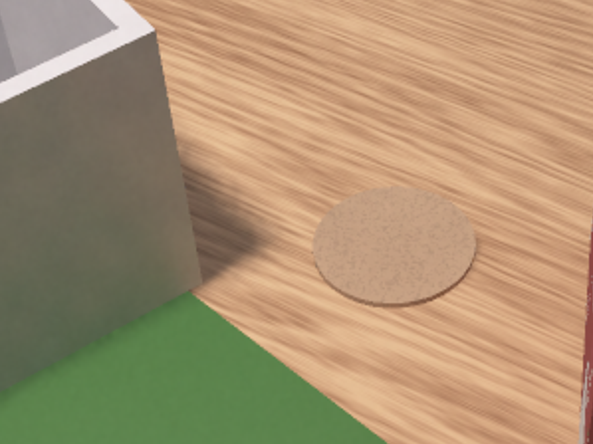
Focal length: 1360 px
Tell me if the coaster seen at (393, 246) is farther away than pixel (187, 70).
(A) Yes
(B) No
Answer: B
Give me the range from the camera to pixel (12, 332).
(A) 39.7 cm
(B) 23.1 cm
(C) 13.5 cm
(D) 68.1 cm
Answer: D
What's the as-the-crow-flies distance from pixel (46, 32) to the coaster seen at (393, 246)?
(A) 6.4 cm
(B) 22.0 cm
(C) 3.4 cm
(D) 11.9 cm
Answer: B
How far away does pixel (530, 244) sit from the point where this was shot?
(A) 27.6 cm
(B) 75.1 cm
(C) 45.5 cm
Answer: B
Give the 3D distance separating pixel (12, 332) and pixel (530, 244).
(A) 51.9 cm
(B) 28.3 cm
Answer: B
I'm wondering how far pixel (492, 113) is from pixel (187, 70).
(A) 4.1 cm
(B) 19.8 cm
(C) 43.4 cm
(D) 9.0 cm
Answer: B
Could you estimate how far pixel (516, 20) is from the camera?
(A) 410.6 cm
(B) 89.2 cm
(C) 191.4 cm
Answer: B
